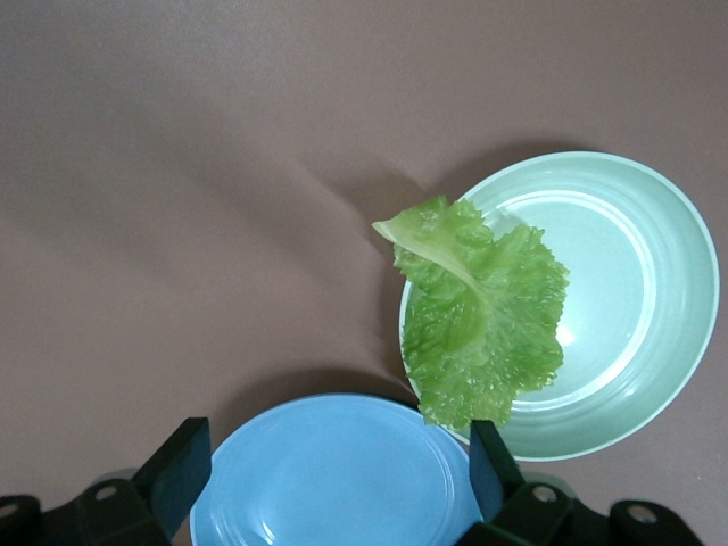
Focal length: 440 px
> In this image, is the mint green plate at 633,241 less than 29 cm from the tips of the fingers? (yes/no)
yes
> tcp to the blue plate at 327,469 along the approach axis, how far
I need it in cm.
Roughly 12.4 cm.
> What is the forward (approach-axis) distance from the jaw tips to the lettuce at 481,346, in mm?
Around 85 mm to go.
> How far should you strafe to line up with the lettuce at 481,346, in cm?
Something like 7.4 cm to the right.
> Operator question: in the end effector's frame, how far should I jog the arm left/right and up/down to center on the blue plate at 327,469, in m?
Move the gripper 0.017 m to the left and 0.077 m down.
